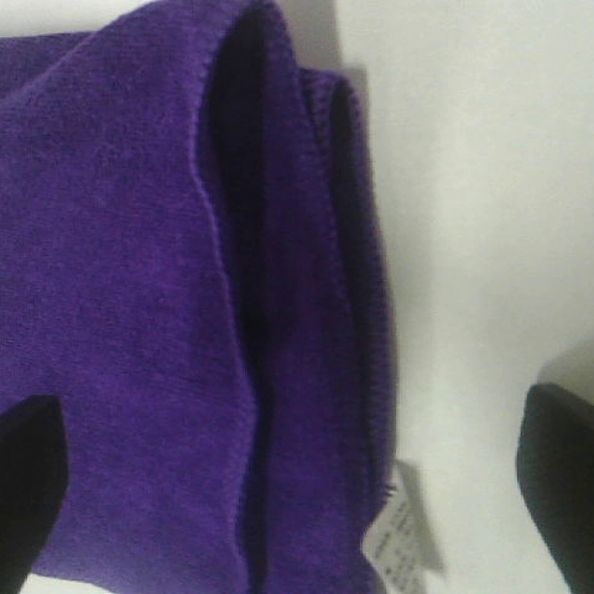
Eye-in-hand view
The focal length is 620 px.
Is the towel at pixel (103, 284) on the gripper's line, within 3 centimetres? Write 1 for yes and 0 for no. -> 0
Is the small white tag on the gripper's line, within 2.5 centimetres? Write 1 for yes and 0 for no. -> 0
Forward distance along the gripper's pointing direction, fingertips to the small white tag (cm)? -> 0.9
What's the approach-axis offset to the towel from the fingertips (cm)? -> 5.1
